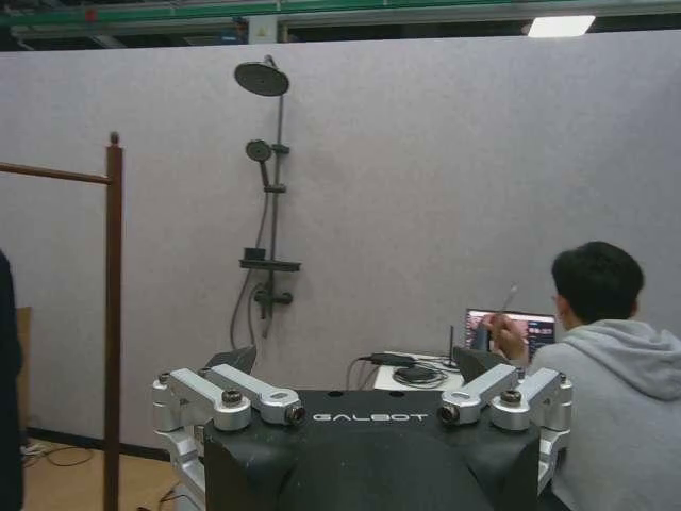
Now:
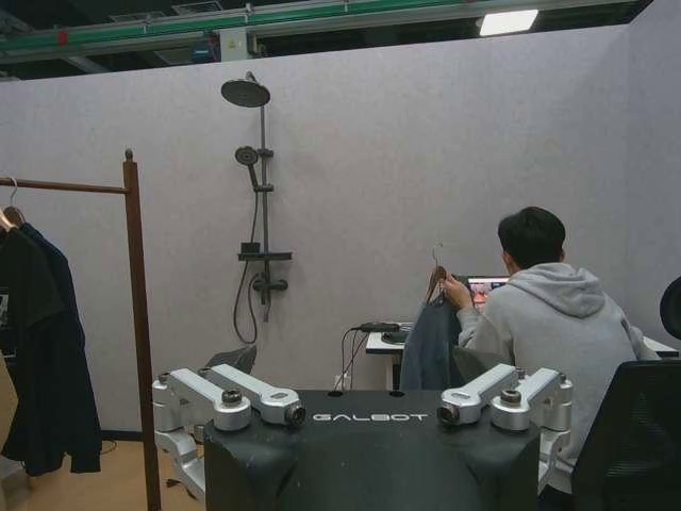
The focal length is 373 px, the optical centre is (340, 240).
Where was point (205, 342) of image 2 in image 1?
[197, 353]
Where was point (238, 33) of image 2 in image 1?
[269, 21]
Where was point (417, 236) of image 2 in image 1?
[444, 258]
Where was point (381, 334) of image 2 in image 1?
[393, 370]
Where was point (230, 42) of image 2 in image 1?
[259, 30]
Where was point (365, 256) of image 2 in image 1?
[382, 275]
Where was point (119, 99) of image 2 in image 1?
[129, 79]
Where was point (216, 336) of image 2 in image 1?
[210, 347]
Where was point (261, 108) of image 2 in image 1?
[279, 98]
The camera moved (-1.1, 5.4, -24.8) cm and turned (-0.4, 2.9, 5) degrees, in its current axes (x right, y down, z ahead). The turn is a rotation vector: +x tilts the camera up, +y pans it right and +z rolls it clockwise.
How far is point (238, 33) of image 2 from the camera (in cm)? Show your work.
In image 1: (269, 21)
Lens distortion: small
Corrected for the turn = (269, 21) rotated by (0.4, -2.9, -5) degrees = (230, 23)
Disparity in y = 23 - 33 = -10 px
Pixels from centre = 23 - 240 = -217 px
Depth = (focal length × move down - pixels from centre × move ahead) / disparity = (373 × 5.4 - (-217) × (-24.8)) / (-10) = (2014.2 - 5381.6) / (-10) = -3367.4 / (-10) = 336.7 cm
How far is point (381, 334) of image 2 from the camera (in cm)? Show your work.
In image 1: (393, 370)
Lens distortion: small
Corrected for the turn = (393, 370) rotated by (0.4, -2.9, -5) degrees = (385, 362)
Disparity in y = 362 - 334 = 28 px
Pixels from centre = 362 - 240 = 122 px
Depth = (focal length × move down - pixels from centre × move ahead) / disparity = (373 × 5.4 - 122 × (-24.8)) / 28 = (2014.2 - (-3025.6)) / 28 = 5039.8 / 28 = 180.0 cm
